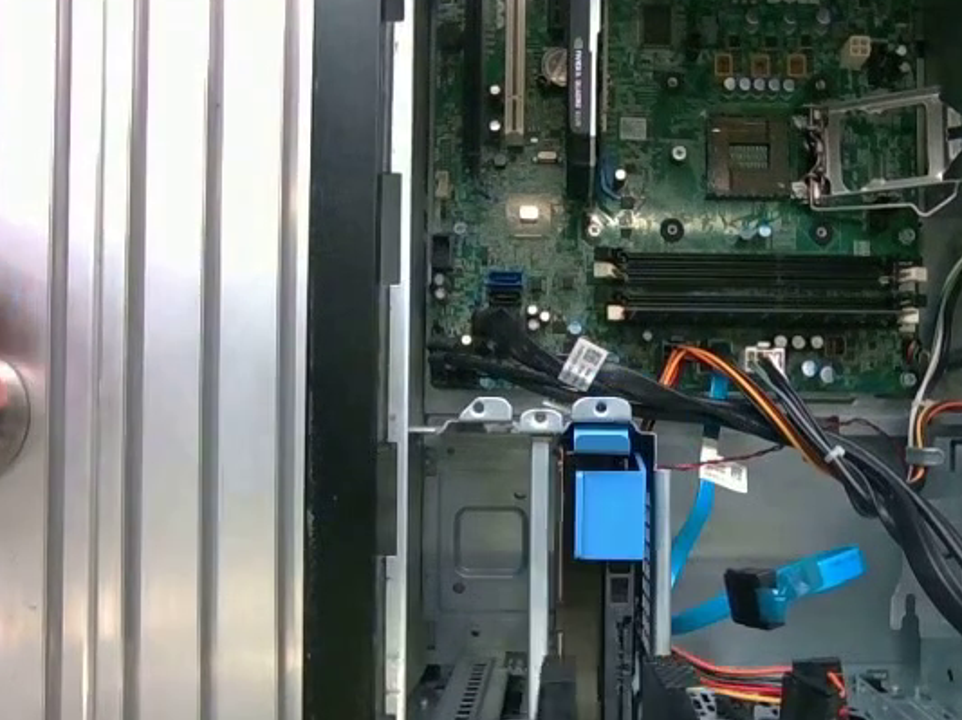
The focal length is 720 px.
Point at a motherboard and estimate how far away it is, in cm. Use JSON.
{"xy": [661, 175], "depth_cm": 35.6}
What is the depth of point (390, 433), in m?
0.201
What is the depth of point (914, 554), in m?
0.261
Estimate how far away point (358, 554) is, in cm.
19.4
